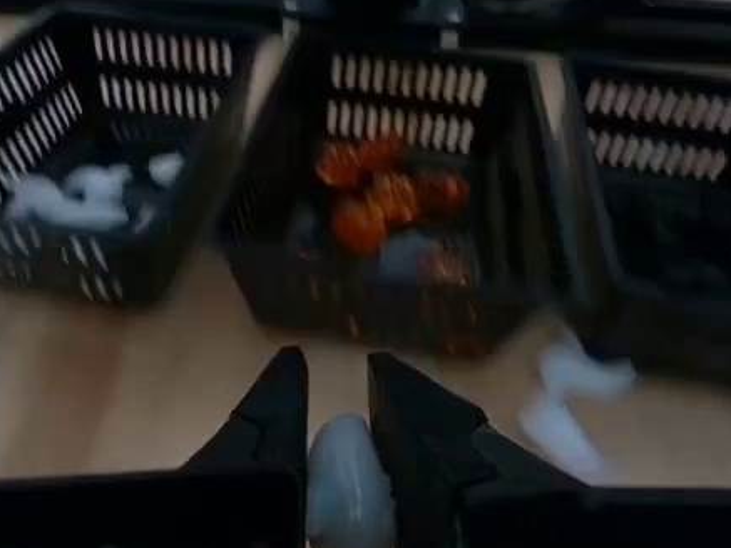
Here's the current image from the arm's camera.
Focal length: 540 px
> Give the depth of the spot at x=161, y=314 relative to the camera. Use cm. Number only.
20.0
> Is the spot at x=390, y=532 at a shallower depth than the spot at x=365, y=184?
Yes
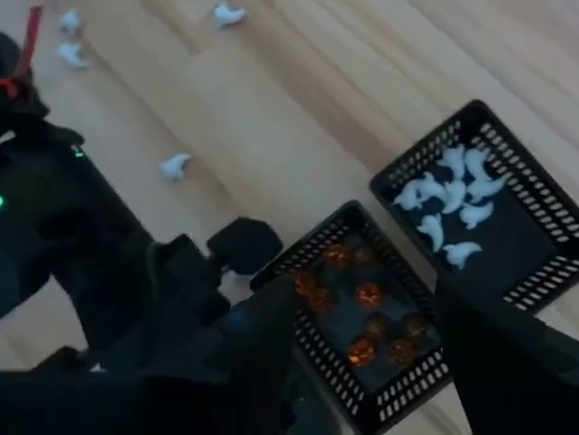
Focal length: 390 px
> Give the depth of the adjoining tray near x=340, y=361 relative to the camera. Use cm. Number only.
34.4
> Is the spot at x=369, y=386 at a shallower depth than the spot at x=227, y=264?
No
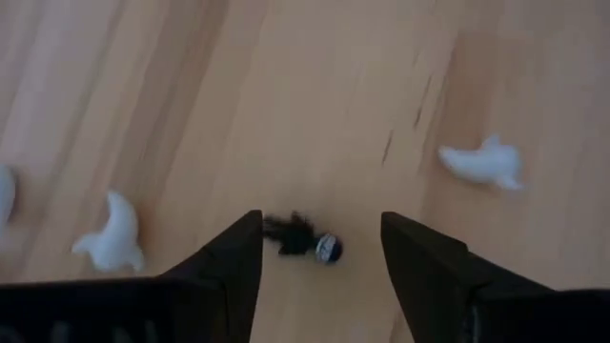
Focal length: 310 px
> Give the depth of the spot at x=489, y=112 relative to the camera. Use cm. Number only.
14.1
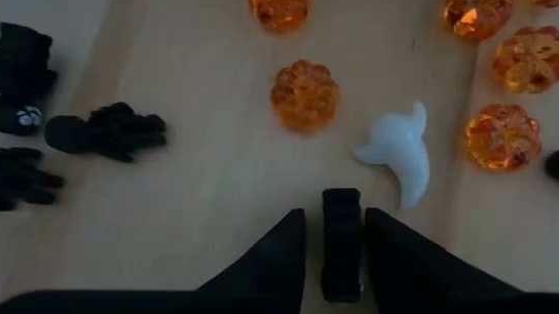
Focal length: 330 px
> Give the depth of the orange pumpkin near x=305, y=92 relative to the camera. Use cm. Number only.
11.3
